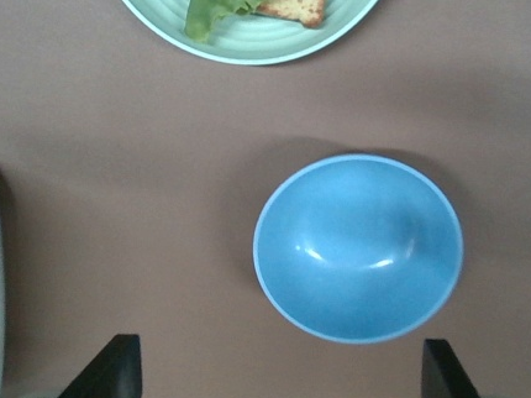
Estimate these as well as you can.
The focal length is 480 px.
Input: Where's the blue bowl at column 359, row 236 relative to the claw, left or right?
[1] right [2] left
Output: [1]
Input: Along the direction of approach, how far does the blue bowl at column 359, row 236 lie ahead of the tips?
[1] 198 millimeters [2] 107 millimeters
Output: [1]
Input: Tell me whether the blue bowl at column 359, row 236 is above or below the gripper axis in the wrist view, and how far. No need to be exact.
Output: 5 millimeters up.
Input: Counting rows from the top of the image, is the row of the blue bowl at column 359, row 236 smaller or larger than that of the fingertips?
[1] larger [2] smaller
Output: [2]
